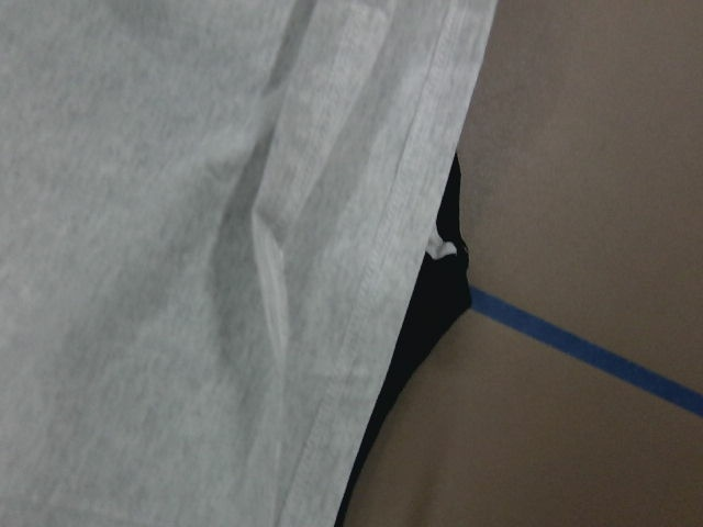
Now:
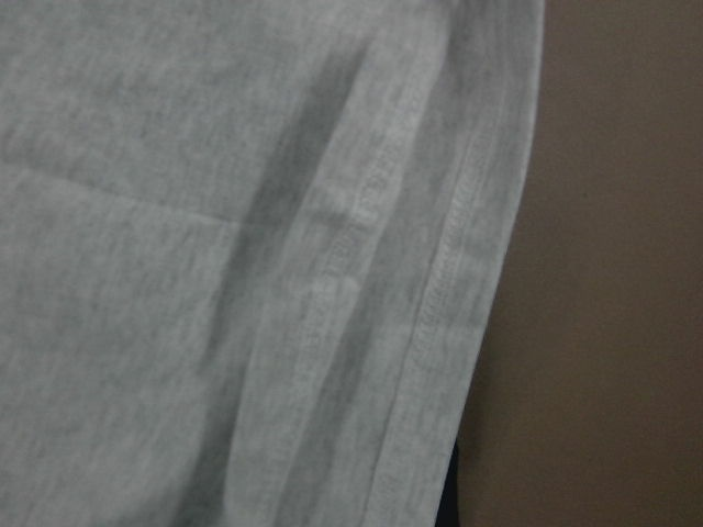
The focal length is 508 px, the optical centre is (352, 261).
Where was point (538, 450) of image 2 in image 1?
[526, 177]
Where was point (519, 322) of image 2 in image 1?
[513, 85]
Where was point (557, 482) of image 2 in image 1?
[540, 201]
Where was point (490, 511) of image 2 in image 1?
[486, 214]
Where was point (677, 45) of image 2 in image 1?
out of view
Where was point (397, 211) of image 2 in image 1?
out of view
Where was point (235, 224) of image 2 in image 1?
out of view
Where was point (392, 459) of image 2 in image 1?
[411, 159]
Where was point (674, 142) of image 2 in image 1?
out of view
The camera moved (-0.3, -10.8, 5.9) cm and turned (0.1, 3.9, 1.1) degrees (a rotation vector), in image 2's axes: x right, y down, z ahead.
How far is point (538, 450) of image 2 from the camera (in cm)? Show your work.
In image 1: (526, 177)
Lens distortion: small
Without the rotation = (526, 177) rotated by (-0.1, -3.9, -1.1) degrees = (487, 177)
Disparity in y = 177 - 450 = -273 px
Pixels from centre = 177 - 261 = -84 px
Depth = (focal length * move down - pixels from centre * move ahead) / disparity = (508 * (-10.8) - (-84) * 5.9) / (-273) = (-5486.4 - (-495.6)) / (-273) = -4990.8 / (-273) = 18.3 cm
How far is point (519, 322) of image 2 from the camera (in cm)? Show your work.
In image 1: (513, 85)
Lens distortion: small
Without the rotation = (513, 85) rotated by (-0.1, -3.9, -1.1) degrees = (472, 87)
Disparity in y = 87 - 322 = -235 px
Pixels from centre = 87 - 261 = -174 px
Depth = (focal length * move down - pixels from centre * move ahead) / disparity = (508 * (-10.8) - (-174) * 5.9) / (-235) = (-5486.4 - (-1026.6)) / (-235) = -4459.8 / (-235) = 19.0 cm
